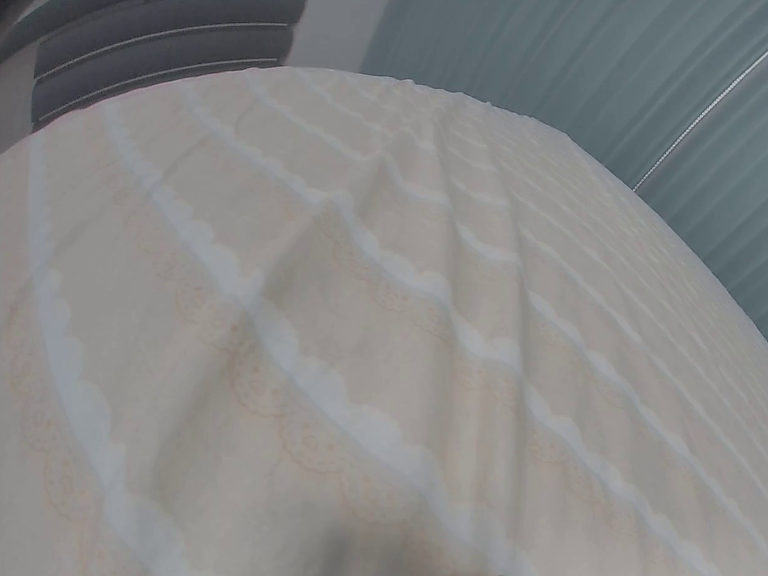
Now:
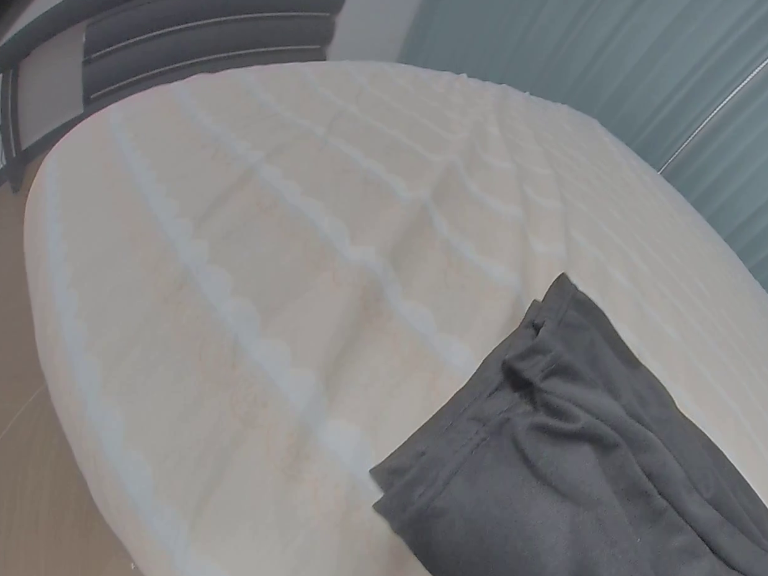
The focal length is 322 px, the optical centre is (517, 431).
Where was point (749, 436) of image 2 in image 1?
[764, 558]
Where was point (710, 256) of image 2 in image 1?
[699, 291]
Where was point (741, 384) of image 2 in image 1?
[752, 479]
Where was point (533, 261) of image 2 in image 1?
[459, 388]
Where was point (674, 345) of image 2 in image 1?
[681, 467]
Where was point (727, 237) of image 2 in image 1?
[705, 258]
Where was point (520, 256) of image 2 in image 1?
[434, 386]
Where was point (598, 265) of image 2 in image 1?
[574, 358]
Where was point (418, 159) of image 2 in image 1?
[283, 204]
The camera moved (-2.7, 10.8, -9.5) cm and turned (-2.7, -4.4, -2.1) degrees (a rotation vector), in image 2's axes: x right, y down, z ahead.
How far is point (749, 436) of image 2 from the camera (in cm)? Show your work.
Same point in image 1: (764, 558)
Lens distortion: too large to triangulate
Depth: about 32.0 cm
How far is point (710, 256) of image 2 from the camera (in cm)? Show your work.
Same point in image 1: (699, 291)
Lens distortion: too large to triangulate
Depth: about 60.3 cm
